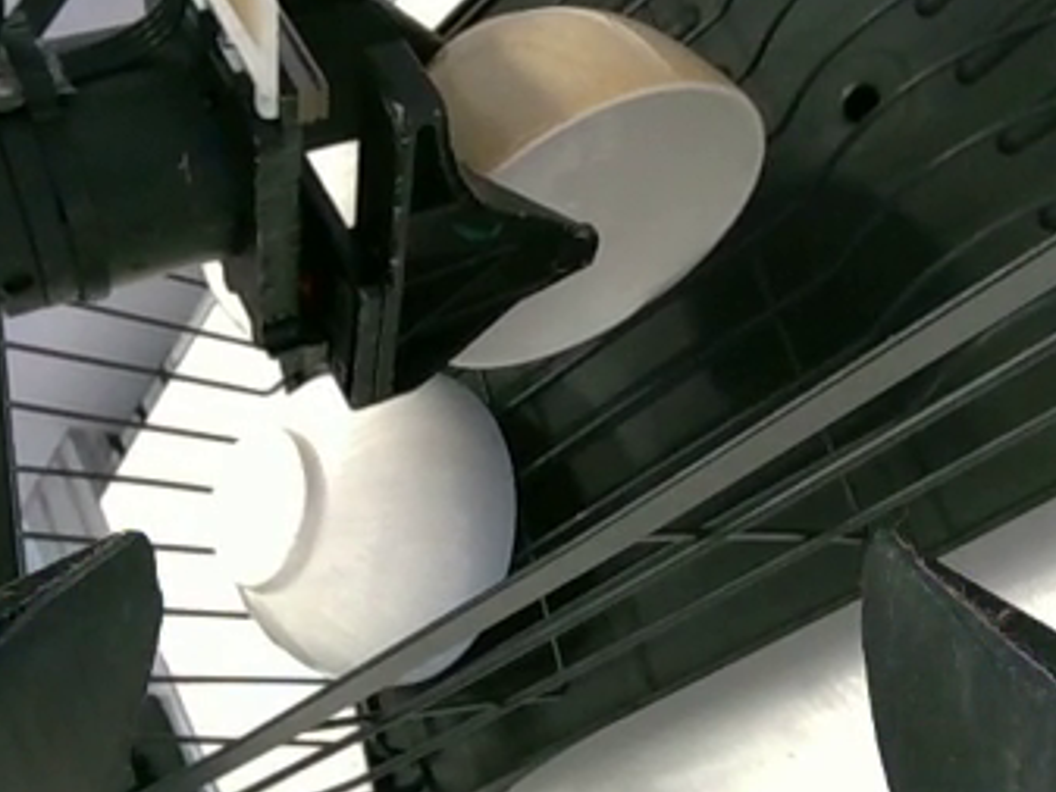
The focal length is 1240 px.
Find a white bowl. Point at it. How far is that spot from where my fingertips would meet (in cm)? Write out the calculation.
Where the fingertips would meet: at (504, 564), depth ~ 14.9 cm
White bowl: at (368, 521), depth ~ 39.5 cm
Ahead = object depth - fingertip depth = 39.5 - 14.9 = 24.6 cm
Right of the fingertips ~ -5.2 cm
Down from the fingertips ~ 1.7 cm
Distance = sqrt(ahead**2 + right**2 + down**2) = sqrt(24.6**2 + (-5.2)**2 + 1.7**2) = 25.2 cm
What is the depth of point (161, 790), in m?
0.342
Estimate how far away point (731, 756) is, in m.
0.419
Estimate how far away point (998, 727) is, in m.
0.102
